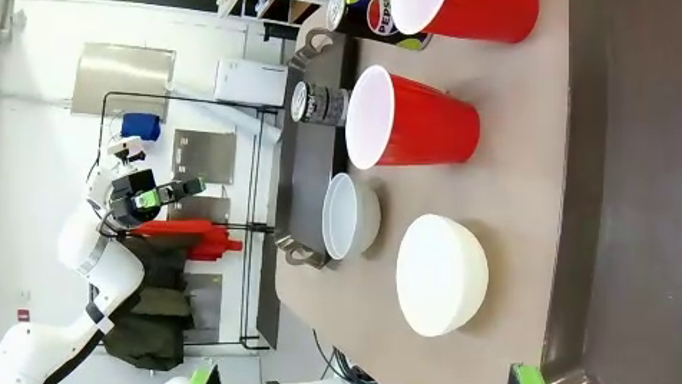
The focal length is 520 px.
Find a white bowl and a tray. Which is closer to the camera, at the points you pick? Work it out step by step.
White bowl: at (442, 267), depth ≈ 45.3 cm
Tray: at (676, 328), depth ≈ 28.2 cm
Comparison: 28.2 < 45.3
Answer: tray
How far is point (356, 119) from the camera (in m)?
0.498
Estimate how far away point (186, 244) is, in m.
4.347
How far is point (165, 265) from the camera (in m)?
4.320
